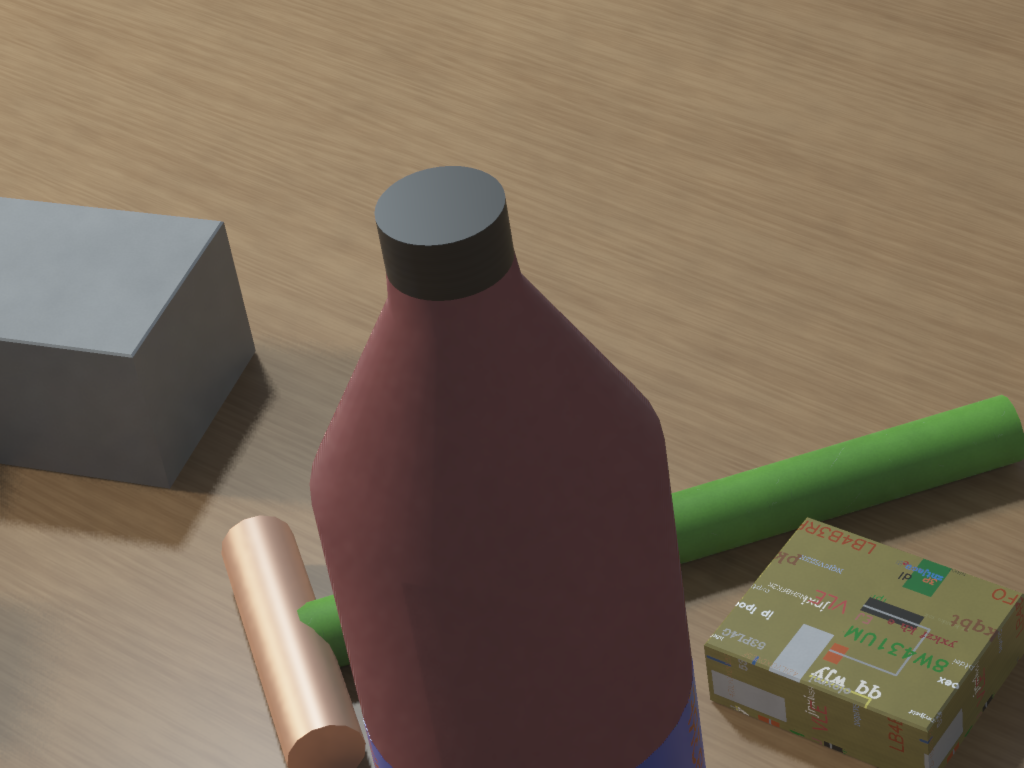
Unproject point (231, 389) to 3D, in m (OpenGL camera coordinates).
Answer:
(-0.111, -0.002, -1.062)

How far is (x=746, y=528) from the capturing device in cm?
94.2

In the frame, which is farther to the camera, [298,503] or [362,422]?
[298,503]

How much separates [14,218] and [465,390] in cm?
48.4

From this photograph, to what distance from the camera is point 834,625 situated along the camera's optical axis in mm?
883

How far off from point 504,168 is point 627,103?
0.067 m

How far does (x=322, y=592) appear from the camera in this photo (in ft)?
3.174

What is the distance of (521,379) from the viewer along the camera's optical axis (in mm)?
616

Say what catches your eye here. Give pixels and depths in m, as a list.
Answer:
- bottle (499, 516): 0.620 m

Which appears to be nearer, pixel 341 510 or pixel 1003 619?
pixel 341 510

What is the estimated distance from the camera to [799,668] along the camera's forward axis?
870mm

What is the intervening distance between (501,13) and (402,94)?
7.4cm

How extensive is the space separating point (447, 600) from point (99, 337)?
0.393 meters

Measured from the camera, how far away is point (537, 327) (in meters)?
0.621

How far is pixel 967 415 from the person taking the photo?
0.957 meters

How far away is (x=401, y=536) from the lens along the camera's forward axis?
2.054 feet

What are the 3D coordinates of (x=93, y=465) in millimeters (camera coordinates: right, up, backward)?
(-160, -31, -1027)

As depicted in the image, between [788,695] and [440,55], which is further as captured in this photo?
[440,55]
